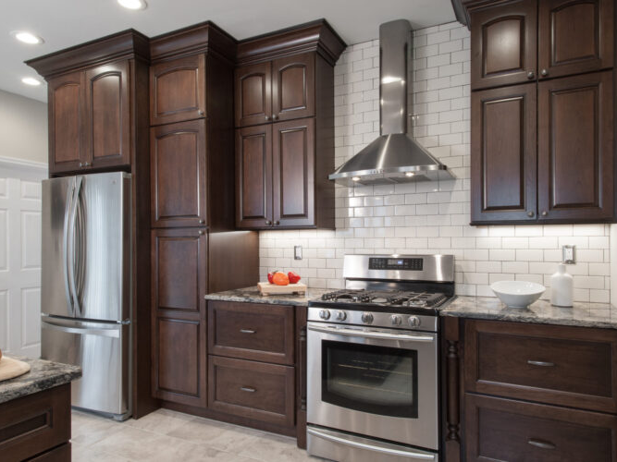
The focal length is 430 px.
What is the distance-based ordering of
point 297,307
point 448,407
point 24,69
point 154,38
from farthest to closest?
1. point 24,69
2. point 154,38
3. point 297,307
4. point 448,407

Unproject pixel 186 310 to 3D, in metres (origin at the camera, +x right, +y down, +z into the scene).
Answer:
(-0.88, 0.57, 3.13)

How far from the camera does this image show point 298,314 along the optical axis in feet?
8.84

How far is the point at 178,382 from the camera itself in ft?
10.3

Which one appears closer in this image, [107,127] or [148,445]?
[148,445]

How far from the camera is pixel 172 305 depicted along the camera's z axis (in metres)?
3.18

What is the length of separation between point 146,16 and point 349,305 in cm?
230

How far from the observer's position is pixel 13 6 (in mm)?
2759

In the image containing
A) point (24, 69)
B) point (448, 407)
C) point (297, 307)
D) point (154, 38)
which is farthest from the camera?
point (24, 69)

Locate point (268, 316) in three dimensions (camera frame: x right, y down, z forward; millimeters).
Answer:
(-257, 554, 2799)

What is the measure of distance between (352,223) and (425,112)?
951 mm

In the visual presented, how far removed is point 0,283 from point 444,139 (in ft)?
13.8

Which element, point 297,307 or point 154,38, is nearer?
point 297,307

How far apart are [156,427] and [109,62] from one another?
267 centimetres

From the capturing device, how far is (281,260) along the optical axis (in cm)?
355

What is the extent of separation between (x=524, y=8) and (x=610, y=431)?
7.33 ft

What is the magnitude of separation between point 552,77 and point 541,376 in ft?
5.22

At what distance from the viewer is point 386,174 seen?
106 inches

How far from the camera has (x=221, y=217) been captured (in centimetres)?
320

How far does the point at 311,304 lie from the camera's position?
8.63ft

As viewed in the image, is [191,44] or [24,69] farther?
[24,69]

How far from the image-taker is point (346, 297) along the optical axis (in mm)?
2618

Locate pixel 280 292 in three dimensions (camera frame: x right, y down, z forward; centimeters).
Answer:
(-19, 42, 295)
